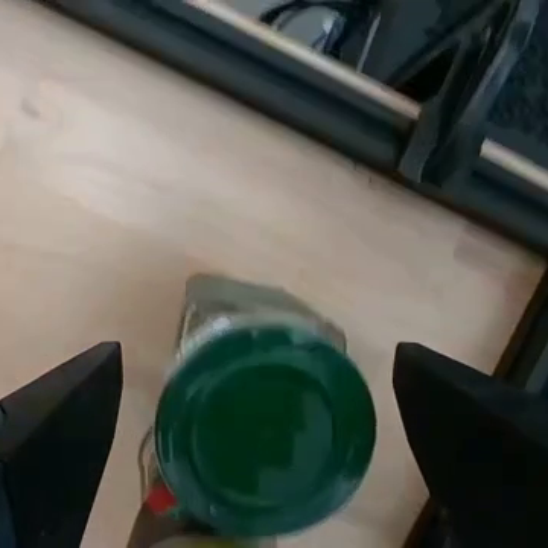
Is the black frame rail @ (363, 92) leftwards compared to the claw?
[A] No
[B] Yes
[A] No

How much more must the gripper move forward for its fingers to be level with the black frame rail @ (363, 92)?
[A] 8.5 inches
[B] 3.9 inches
[B] 3.9 inches

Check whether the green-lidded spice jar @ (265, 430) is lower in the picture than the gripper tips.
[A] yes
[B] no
[A] yes

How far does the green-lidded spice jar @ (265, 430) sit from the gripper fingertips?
0.6 inches

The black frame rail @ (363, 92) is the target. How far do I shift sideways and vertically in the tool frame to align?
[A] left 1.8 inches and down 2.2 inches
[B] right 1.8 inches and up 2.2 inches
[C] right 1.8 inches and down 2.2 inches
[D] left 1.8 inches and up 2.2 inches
[B] right 1.8 inches and up 2.2 inches

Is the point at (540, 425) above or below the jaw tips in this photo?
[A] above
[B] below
[B] below

